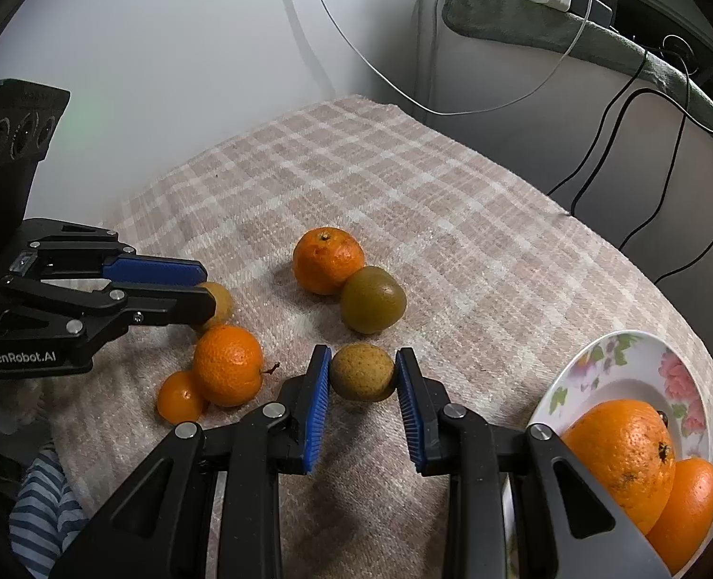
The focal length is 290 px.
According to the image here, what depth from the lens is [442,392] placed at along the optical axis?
3.67 inches

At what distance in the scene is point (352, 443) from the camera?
118 mm

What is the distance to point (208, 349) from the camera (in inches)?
4.42

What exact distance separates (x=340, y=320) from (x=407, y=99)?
0.45m

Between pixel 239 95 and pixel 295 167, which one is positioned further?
pixel 239 95

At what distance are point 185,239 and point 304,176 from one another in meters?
0.11

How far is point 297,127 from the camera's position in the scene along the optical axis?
29.2 cm

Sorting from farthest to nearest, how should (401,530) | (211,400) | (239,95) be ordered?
(239,95), (211,400), (401,530)

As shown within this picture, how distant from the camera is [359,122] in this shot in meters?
0.29

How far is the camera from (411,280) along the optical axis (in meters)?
0.17

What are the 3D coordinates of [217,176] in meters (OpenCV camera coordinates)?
(-0.134, -0.107, 0.241)

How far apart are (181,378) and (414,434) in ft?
0.36

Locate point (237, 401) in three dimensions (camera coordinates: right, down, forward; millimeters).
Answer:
(-54, 51, 117)

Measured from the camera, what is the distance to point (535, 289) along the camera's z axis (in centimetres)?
16.4

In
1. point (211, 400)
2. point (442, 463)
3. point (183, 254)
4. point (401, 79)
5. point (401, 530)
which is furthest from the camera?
point (401, 79)

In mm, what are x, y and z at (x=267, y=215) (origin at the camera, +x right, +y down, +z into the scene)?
(-66, -55, 204)

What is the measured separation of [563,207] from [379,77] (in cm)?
33.6

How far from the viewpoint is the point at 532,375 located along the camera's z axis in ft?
0.44

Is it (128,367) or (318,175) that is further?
(318,175)

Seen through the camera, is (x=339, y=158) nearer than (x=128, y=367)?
No

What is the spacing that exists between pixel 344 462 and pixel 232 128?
1.152 feet

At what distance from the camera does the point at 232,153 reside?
0.873 feet

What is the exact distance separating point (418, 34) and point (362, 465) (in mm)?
542
